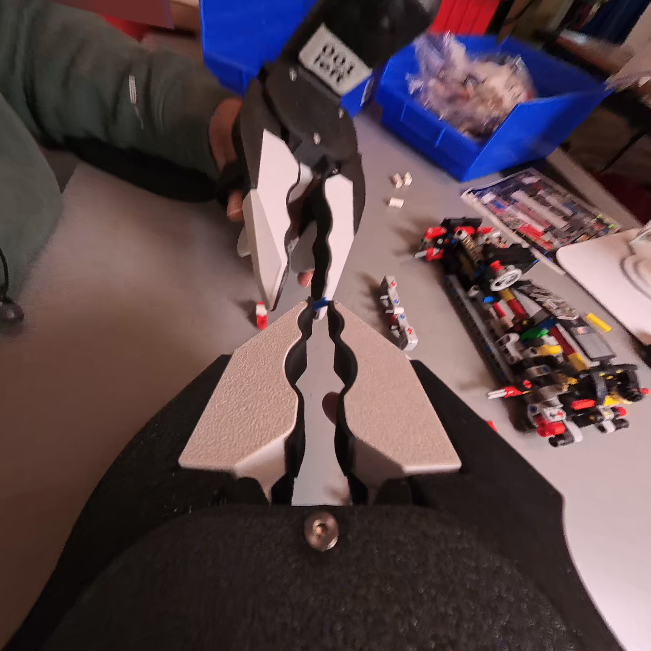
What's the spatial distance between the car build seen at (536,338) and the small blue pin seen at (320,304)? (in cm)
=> approximately 19.7 cm
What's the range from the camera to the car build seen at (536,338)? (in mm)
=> approximately 239 mm
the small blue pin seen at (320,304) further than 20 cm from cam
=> nope
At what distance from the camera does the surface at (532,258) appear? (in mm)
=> approximately 263 mm
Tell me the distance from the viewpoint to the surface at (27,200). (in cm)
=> approximately 21.7 cm
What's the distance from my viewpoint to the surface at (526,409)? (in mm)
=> approximately 232 mm
